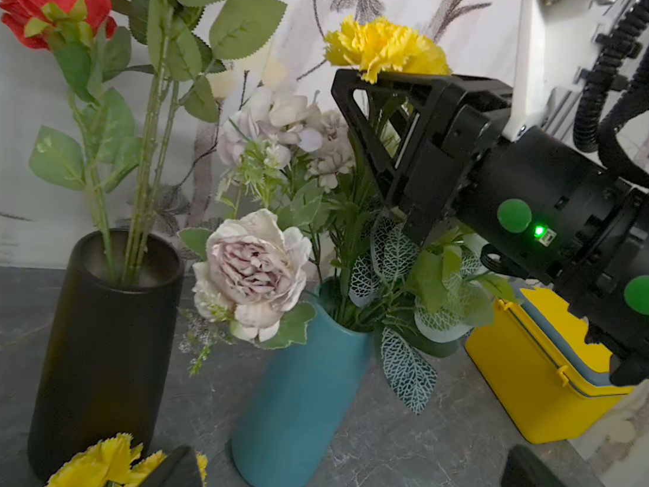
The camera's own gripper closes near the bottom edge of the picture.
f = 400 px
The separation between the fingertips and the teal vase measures 9.6 in.
